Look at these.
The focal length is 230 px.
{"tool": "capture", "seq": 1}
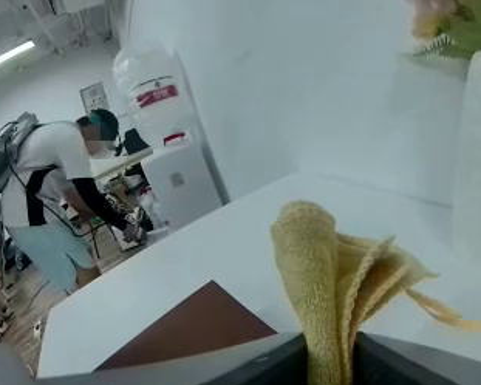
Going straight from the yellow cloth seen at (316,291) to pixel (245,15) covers 656 millimeters.
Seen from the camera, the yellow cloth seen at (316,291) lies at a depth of 86 millimeters.
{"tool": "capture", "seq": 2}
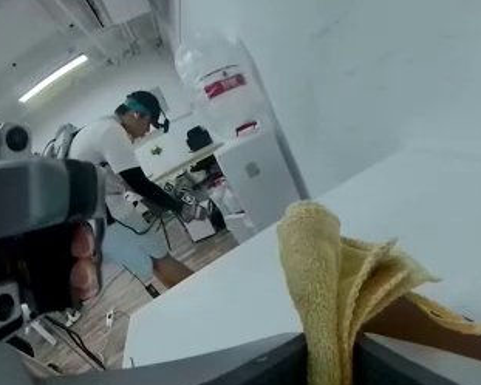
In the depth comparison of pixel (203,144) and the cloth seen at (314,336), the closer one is the cloth seen at (314,336).
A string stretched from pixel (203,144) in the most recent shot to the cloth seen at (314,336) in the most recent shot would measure 4567 millimeters.
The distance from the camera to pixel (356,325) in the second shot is 78 millimeters.
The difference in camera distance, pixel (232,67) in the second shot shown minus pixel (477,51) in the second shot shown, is 878 millimeters.
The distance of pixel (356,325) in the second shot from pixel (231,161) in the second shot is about 1088 millimeters.
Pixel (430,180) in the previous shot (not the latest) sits 261 millimeters from the camera.
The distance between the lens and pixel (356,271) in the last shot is 86 millimeters.
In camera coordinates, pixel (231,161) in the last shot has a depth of 1144 millimeters.
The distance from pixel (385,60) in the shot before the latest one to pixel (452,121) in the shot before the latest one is 129 millimeters.
